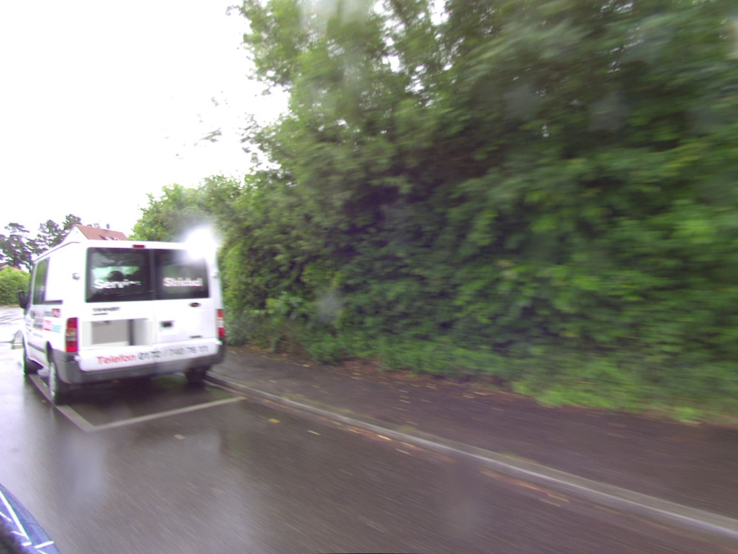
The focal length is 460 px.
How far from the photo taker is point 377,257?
715 centimetres

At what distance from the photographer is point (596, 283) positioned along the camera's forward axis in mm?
4698

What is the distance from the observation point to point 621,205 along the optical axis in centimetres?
508

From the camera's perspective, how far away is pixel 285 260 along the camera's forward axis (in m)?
7.82

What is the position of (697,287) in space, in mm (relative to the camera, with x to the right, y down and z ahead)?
(3273, 99, 4565)

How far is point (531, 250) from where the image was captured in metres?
5.49

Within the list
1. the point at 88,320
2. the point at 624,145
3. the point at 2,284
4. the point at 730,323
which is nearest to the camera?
the point at 730,323

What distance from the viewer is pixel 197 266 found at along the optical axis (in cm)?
676

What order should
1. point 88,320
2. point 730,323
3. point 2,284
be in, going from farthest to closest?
point 2,284, point 88,320, point 730,323

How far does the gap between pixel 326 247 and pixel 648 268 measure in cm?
479

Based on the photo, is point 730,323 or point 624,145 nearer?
point 730,323

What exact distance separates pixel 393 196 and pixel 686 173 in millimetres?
3825

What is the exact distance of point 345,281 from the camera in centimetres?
741

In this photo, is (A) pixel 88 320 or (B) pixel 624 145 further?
(A) pixel 88 320

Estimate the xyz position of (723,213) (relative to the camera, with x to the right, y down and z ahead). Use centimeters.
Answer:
(326, -56, 422)

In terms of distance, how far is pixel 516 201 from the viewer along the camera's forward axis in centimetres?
521

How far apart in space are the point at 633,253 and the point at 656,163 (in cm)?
94

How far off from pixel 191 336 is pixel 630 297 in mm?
5227

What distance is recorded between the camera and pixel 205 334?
617cm

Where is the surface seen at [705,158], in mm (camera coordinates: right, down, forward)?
(3231, -1103, 4392)

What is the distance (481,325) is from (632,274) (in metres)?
1.87

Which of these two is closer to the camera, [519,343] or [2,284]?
[519,343]

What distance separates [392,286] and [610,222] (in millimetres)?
3082
